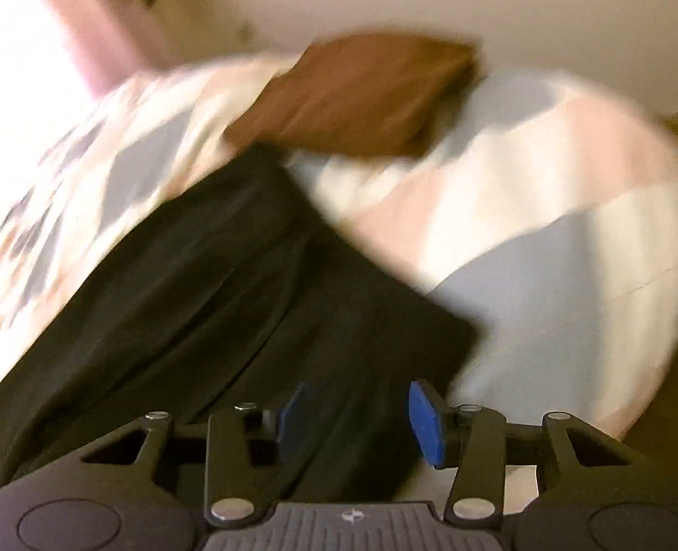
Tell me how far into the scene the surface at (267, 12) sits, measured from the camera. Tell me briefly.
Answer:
Estimated at 60.3 inches.
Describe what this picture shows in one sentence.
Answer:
A dark two-fingered gripper with blue fingertip pads faces a black piece of fabric and a brown folded cloth or cushion lying on a surface with a patterned cover in cream, peach and grey-blue.
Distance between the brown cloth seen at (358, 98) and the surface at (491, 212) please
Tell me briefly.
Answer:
7.1 inches
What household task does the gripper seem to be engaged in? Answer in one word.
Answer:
Folding
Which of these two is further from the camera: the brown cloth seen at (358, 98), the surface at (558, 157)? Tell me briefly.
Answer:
The brown cloth seen at (358, 98) is the more distant one.
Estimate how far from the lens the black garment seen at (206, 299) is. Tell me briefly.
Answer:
Looks like 12.0 inches.
